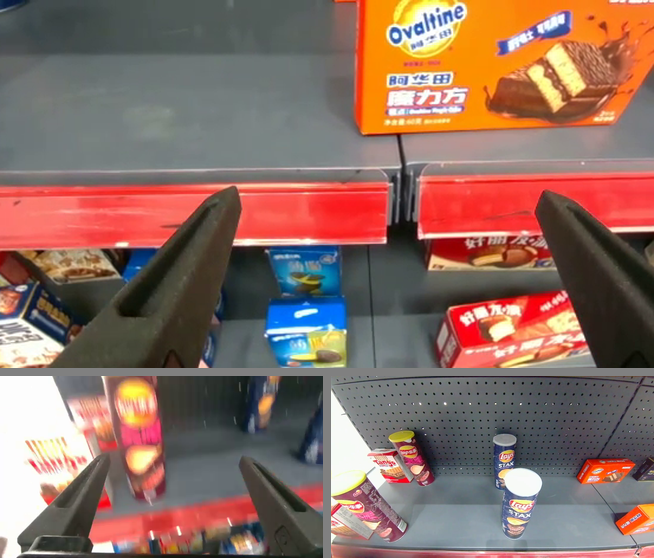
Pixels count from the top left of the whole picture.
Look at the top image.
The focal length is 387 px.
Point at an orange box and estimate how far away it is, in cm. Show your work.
Location: (520, 59)
Edges: (357, 67), (652, 67)
Apparent span = 652 − 357 = 295 px
Physical span ≈ 17.5 cm
Depth = focal length × physical span ÷ apparent span = 387 × 17.5 ÷ 295 = 23.0 cm
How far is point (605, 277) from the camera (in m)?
0.090
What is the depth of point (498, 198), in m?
0.238
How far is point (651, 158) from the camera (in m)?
0.237
